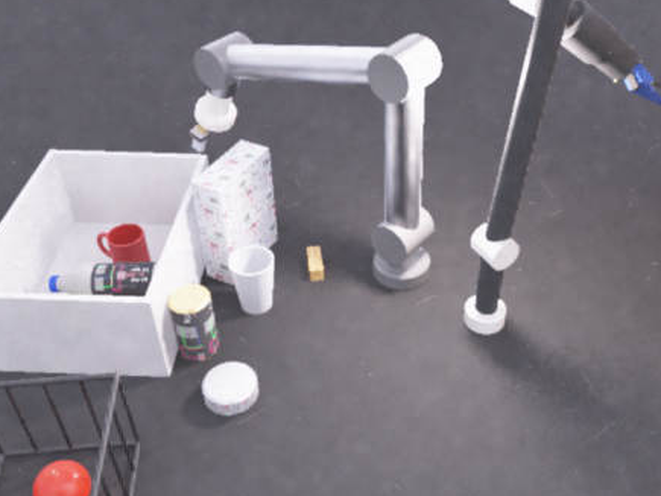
the bottle seen at (x=107, y=279) depth: 1.32 m
the spot at (x=555, y=368) observed depth: 1.24 m
3D dist the cup seen at (x=253, y=285) to the bottle seen at (x=107, y=279): 0.25 m
the spot at (x=555, y=368) / the mug seen at (x=125, y=238) distance: 0.82 m
the can seen at (x=230, y=388) distance to camera: 1.19 m
the cup seen at (x=253, y=285) z distance from camera: 1.31 m
